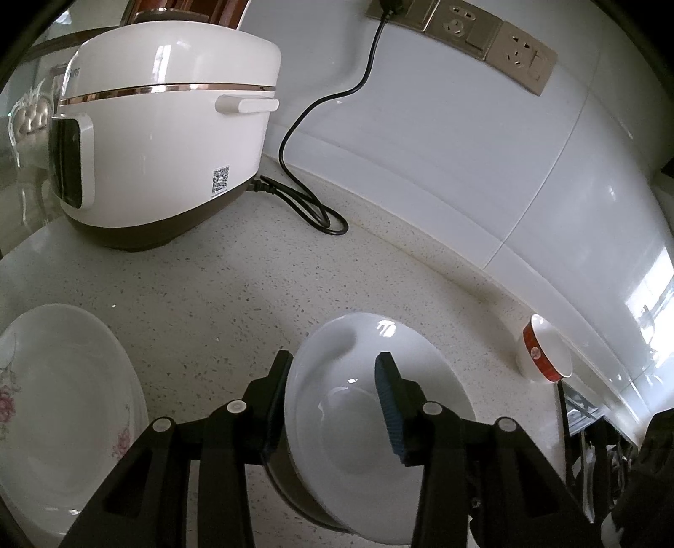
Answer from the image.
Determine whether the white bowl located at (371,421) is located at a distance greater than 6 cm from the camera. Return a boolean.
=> True
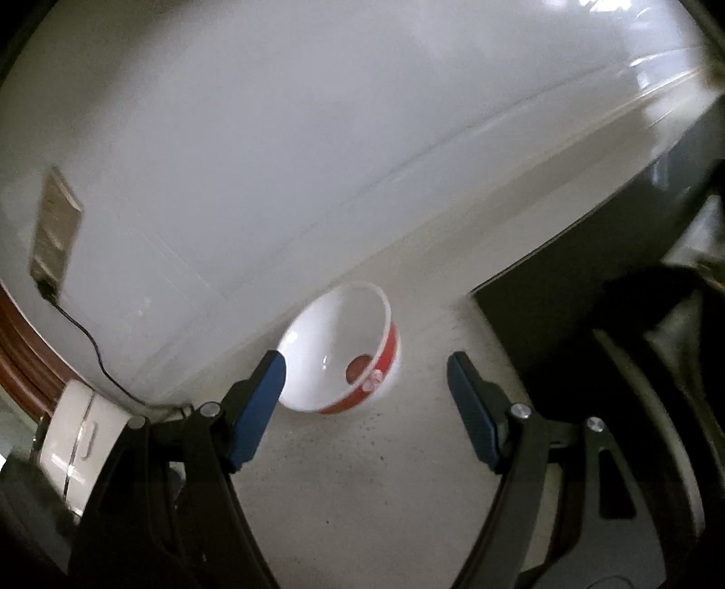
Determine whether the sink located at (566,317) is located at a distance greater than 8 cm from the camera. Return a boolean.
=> True
